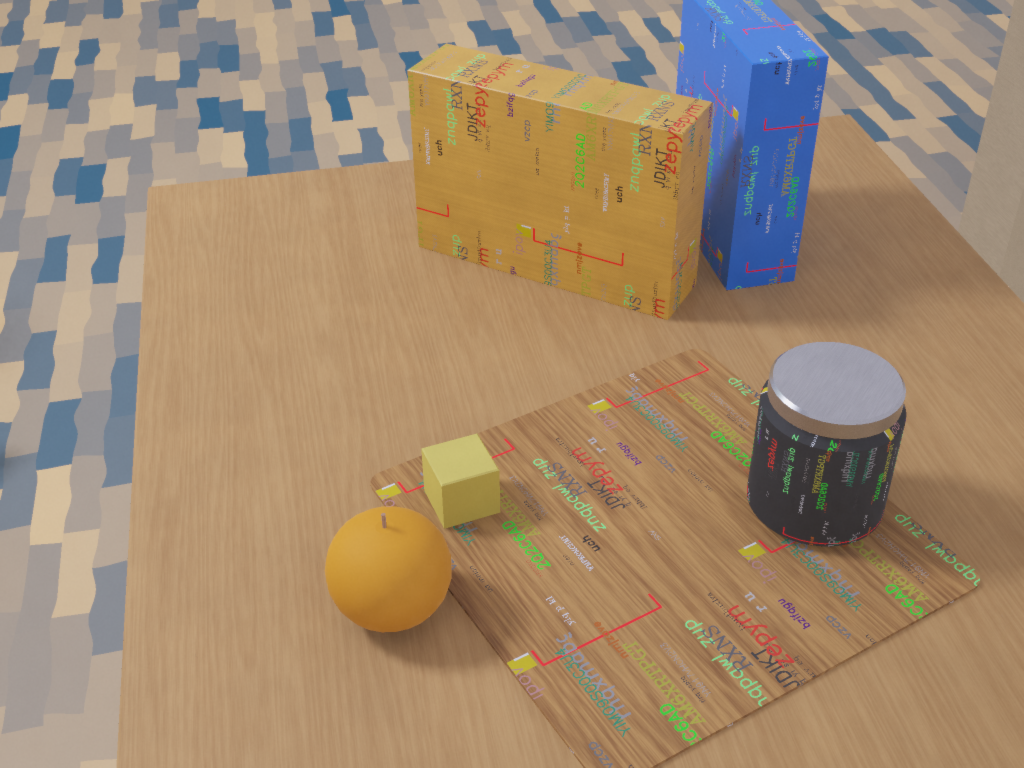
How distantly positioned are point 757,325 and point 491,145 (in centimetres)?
25.6

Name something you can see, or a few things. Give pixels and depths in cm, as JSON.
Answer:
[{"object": "box", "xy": [560, 176], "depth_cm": 98.0}, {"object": "cube", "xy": [461, 480], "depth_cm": 80.1}]

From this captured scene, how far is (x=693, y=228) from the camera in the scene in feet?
3.265

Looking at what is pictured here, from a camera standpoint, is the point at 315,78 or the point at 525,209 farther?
the point at 315,78

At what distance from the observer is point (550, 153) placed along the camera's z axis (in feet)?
3.192

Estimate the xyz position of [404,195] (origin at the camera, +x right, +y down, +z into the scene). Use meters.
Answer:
(-0.100, -0.176, 1.171)

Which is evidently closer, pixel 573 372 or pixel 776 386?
pixel 776 386

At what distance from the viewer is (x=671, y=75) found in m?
3.186

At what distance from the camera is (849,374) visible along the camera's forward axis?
77.4 centimetres

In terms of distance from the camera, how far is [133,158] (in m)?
2.864

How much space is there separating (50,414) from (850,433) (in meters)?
1.713

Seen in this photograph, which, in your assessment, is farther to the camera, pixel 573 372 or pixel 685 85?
pixel 685 85

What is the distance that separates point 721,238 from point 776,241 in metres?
0.045

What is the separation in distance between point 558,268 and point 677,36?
99.42 inches

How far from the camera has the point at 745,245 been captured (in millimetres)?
1016

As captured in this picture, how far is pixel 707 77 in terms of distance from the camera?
1012 millimetres

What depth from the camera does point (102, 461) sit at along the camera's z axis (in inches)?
80.54

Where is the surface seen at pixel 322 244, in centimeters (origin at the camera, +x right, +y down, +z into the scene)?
(-16.7, -12.3, 110.4)
